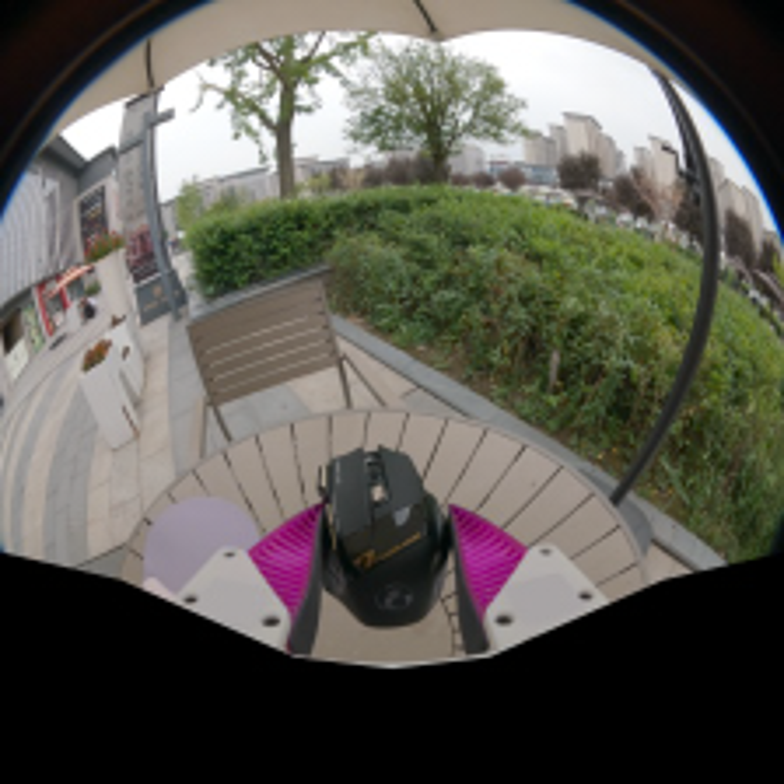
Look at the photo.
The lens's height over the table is 37.5 centimeters.
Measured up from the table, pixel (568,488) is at 0.0 centimeters.
